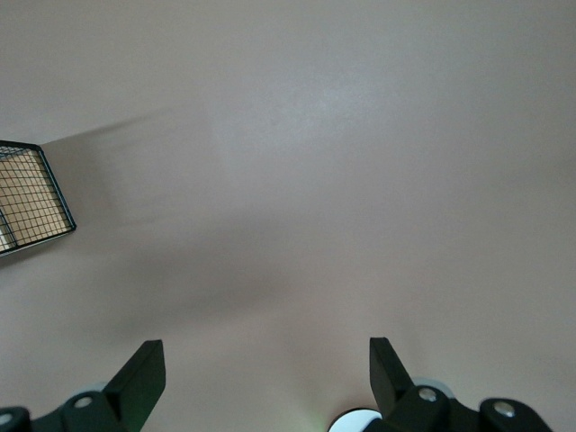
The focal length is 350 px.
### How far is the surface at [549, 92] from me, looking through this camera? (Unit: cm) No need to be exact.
Approximately 62 centimeters.

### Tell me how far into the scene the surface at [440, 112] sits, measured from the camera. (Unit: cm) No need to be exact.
Roughly 62 centimeters from the viewpoint.

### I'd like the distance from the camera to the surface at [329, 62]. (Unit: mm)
About 599 millimeters.

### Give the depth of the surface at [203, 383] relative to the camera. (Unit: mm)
Depth: 682 millimeters.

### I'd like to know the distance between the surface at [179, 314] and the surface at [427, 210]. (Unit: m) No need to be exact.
roughly 0.50 meters

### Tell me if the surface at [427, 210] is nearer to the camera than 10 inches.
no

